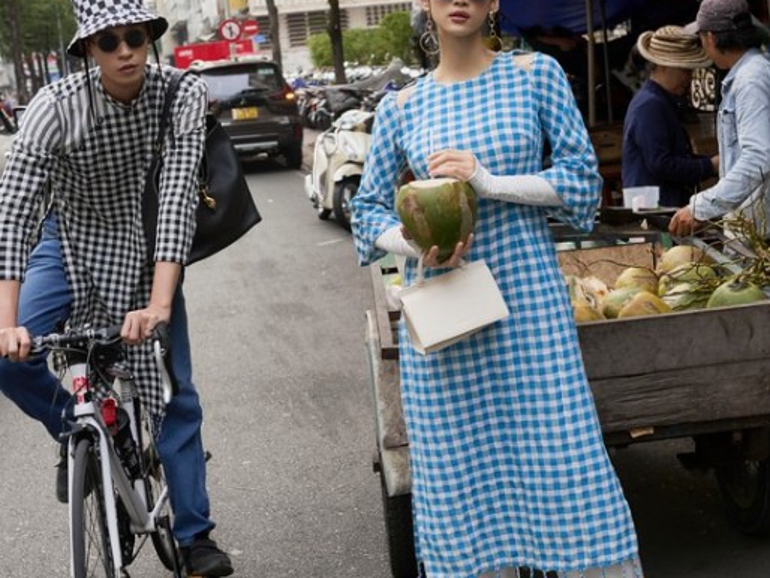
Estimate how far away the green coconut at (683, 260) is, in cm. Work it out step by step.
Opposite edges: (656, 268), (703, 252)
Physical size ≈ 18.3 cm
Apparent size = √((703 − 656)² + (268 − 252)²) = 50 px
Focal length ≈ 1320 px
Depth = focal length × physical size ÷ apparent size = 1320 × 18.3 ÷ 50 = 483.1 cm
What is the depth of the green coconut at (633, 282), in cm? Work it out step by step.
Opposite edges: (616, 278), (658, 282)
Physical size ≈ 14.8 cm
Apparent size = √((658 − 616)² + (282 − 278)²) = 42 px
Depth = focal length × physical size ÷ apparent size = 1320 × 14.8 ÷ 42 = 465.1 cm
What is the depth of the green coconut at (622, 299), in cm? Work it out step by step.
Opposite edges: (636, 287), (607, 318)
Physical size ≈ 14.4 cm
Apparent size = √((636 − 607)² + (318 − 287)²) = 42 px
Depth = focal length × physical size ÷ apparent size = 1320 × 14.4 ÷ 42 = 452.6 cm
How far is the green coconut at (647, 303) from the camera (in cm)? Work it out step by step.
Opposite edges: (618, 314), (670, 308)
Physical size ≈ 16.8 cm
Apparent size = √((670 − 618)² + (314 − 308)²) = 52 px
Depth = focal length × physical size ÷ apparent size = 1320 × 16.8 ÷ 52 = 426.5 cm
